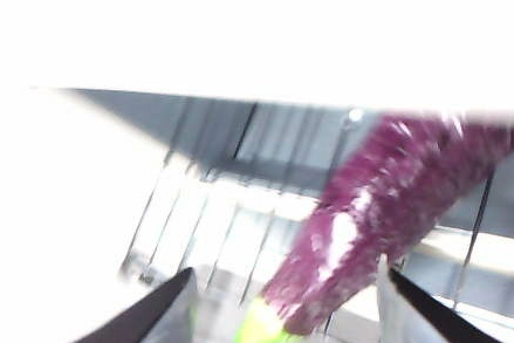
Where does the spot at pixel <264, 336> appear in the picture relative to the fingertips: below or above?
below
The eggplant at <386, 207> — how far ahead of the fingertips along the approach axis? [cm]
4.5
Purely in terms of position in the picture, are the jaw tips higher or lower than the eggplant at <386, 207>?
lower
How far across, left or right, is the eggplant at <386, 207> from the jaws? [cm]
right 3.2
